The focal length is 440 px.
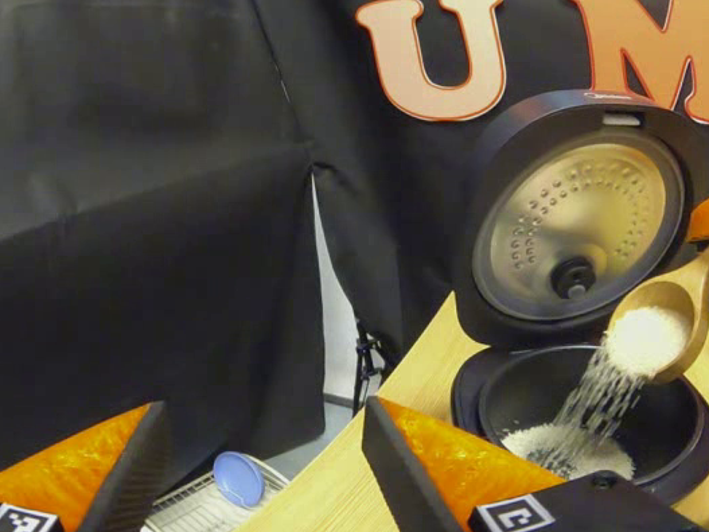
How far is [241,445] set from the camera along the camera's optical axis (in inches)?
44.02

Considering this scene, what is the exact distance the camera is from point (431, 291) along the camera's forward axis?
3.645 feet

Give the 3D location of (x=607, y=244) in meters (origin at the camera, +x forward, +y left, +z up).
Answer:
(0.331, -0.224, 0.015)

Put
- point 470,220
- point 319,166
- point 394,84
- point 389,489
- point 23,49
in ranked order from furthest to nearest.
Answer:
point 319,166 > point 394,84 > point 23,49 > point 470,220 > point 389,489

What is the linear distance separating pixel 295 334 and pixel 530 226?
88.7 cm

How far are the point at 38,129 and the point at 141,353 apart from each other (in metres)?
0.45

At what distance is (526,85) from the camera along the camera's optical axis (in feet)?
2.26

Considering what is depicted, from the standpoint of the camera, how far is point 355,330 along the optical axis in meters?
1.23

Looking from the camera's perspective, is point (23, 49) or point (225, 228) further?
point (225, 228)

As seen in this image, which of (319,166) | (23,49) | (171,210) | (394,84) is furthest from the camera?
(319,166)

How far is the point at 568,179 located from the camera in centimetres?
29.1

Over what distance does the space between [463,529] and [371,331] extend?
1.16 metres

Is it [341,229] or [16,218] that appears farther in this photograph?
[341,229]

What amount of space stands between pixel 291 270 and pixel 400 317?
0.37 meters

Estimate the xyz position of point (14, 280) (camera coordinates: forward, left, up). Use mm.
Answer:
(427, 431, -33)

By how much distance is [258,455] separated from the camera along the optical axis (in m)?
1.22

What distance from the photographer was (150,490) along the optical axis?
0.11 m

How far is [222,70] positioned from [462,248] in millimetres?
707

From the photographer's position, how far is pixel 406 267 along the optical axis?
113.8 centimetres

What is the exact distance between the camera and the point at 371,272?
113.7 cm

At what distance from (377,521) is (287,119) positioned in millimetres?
909

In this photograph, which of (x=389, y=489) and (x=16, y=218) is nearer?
(x=389, y=489)

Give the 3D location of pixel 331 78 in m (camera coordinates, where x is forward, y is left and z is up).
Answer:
(0.925, 0.036, 0.495)
